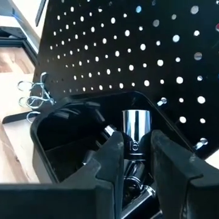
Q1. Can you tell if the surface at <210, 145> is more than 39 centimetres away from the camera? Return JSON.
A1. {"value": false}

